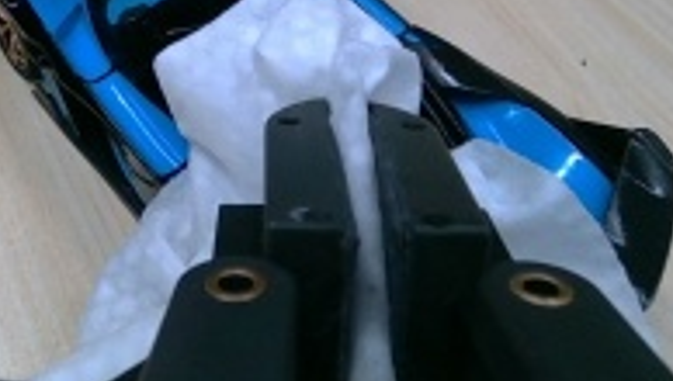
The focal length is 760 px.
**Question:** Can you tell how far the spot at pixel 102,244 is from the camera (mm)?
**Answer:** 138 mm

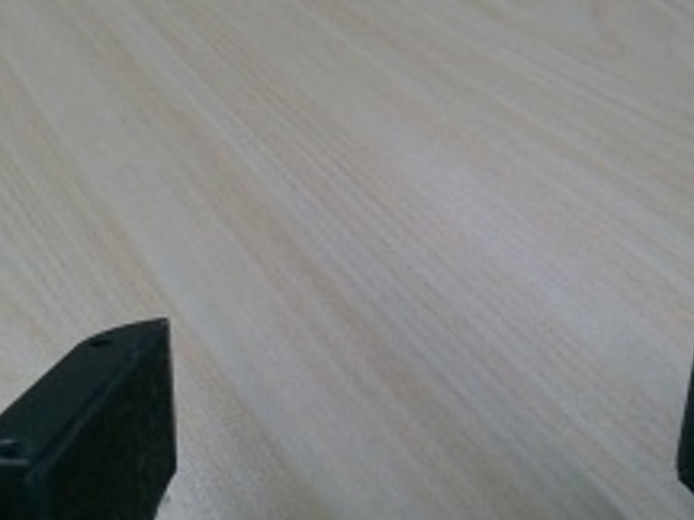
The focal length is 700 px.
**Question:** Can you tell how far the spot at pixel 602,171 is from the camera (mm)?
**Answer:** 156 mm

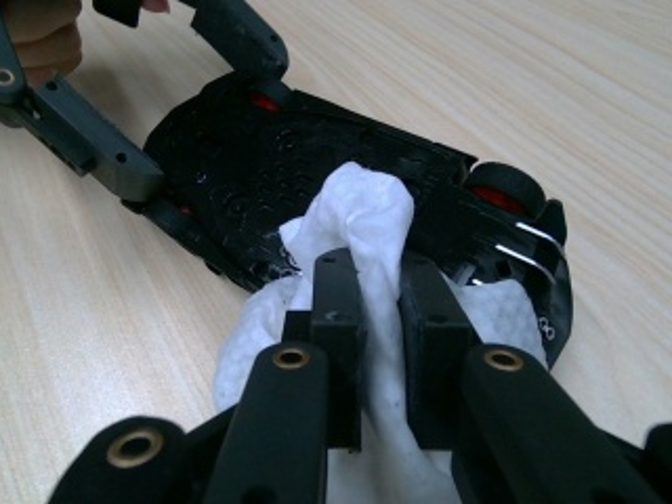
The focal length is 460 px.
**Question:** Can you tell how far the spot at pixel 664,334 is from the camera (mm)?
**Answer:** 142 mm

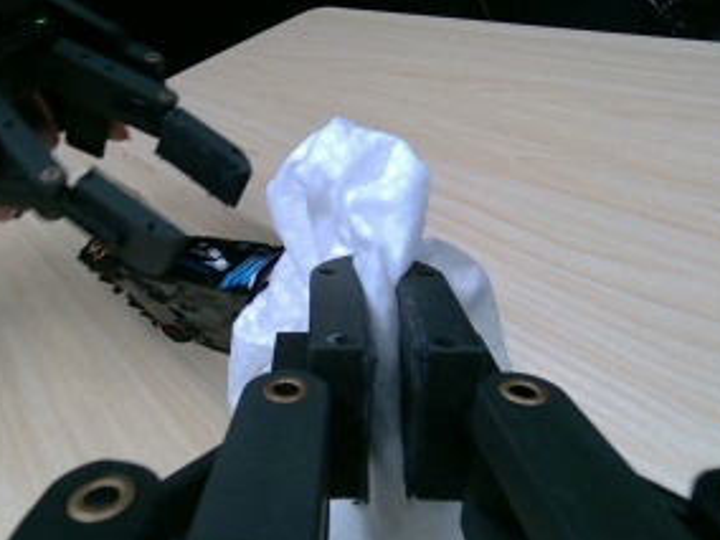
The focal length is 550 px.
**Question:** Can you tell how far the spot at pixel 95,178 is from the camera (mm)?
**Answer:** 176 mm

